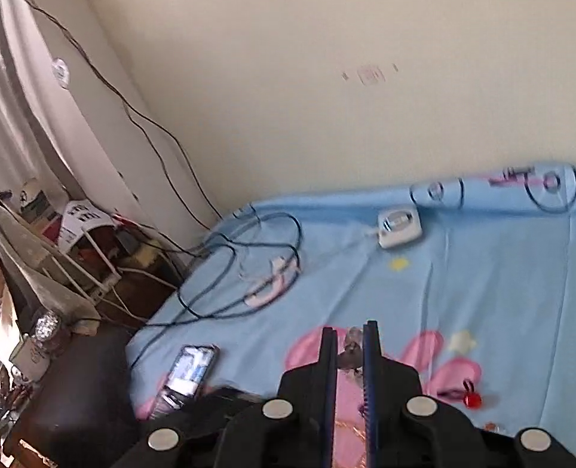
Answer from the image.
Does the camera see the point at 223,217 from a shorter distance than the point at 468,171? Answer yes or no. No
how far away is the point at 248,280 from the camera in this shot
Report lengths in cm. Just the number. 59.3
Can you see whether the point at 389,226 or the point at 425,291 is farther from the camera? point at 389,226
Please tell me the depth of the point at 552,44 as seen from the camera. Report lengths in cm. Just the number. 27.1
